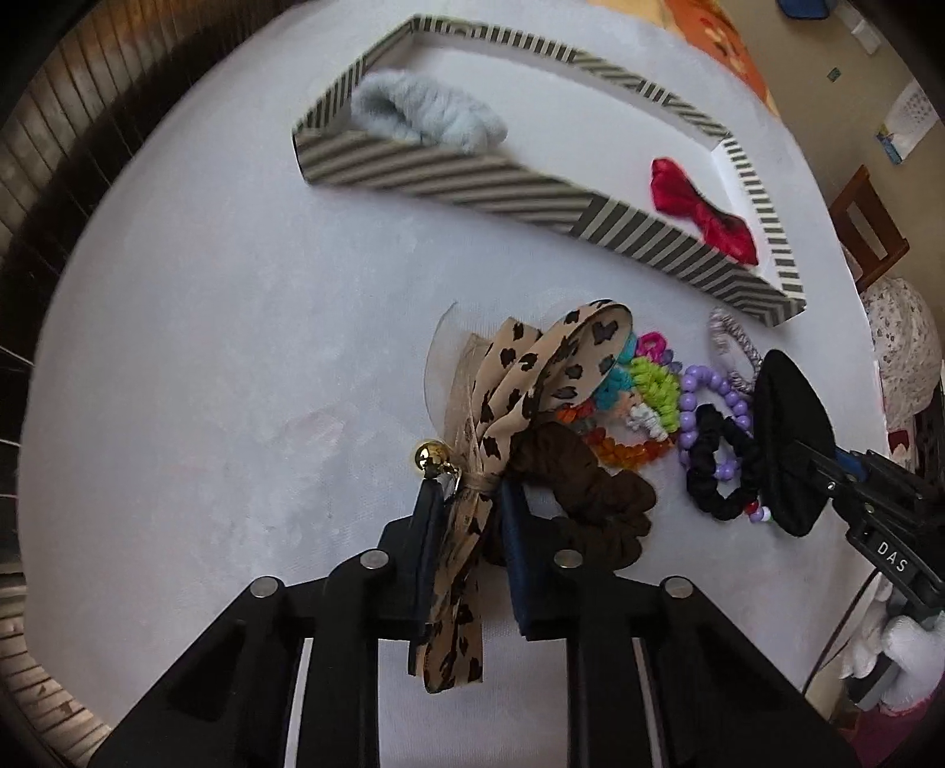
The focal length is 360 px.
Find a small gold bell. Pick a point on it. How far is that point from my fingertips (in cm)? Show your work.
Where the fingertips would meet: at (472, 490), depth ≈ 13.1 cm
Small gold bell: at (431, 457), depth ≈ 12.6 cm
Forward = object depth - fingertip depth = 12.6 - 13.1 = -0.5 cm
Right of the fingertips ≈ -1.4 cm
Down from the fingertips ≈ -1.3 cm
Distance = √(forward² + right² + down²) = √((-0.5)² + (-1.4)² + (-1.3)²) = 2.0 cm
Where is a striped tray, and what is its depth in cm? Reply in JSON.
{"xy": [342, 158], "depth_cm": 13.7}
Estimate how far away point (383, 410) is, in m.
0.136
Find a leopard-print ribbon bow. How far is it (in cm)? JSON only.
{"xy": [526, 374], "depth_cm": 11.2}
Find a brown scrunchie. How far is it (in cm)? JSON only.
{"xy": [605, 505], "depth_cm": 12.6}
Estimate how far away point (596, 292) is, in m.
0.169
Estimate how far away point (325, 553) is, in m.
0.119
